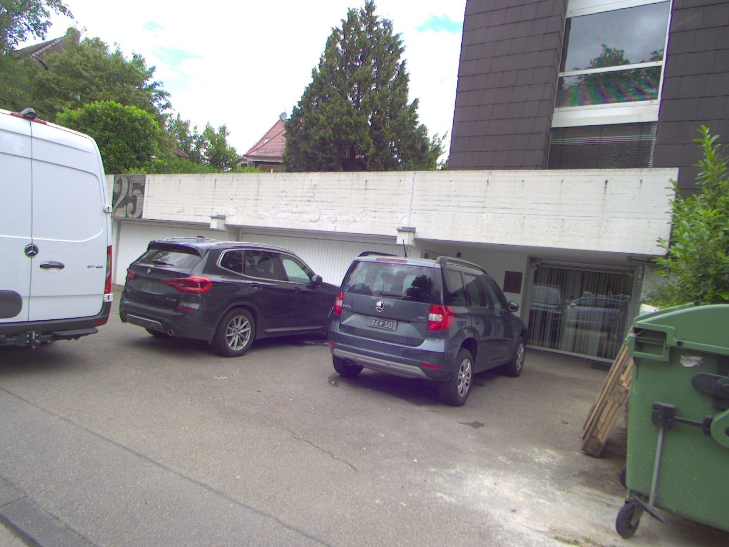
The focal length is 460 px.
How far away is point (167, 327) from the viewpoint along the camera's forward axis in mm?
5936

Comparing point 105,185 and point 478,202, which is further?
point 478,202

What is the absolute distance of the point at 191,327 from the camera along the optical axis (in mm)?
5907

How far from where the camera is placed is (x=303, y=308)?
7844mm

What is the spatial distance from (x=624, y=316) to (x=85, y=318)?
33.7 ft

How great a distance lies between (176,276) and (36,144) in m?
2.14

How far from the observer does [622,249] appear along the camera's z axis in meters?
7.69

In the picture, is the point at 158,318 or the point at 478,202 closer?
the point at 158,318

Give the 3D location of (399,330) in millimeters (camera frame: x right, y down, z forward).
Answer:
(393, 631, 5263)

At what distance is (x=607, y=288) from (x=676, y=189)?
652 cm

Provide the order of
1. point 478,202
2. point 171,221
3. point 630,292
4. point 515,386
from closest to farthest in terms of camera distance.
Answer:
point 515,386, point 478,202, point 630,292, point 171,221

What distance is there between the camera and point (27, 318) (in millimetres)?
4547

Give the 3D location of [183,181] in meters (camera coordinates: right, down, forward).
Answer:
(-5.15, -2.51, 12.81)

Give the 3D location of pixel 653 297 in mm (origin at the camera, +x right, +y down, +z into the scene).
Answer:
(4515, 368, 7387)

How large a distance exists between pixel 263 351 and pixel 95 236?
303 centimetres

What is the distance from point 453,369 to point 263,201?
778 cm

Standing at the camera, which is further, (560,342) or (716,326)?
(560,342)

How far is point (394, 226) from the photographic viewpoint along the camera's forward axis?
9.63 m

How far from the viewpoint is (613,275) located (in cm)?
1027

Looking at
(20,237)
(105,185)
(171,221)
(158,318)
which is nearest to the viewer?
(20,237)

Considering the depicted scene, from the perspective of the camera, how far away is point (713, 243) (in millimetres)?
3956

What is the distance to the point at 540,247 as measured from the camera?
8278 mm

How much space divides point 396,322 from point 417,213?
14.9ft
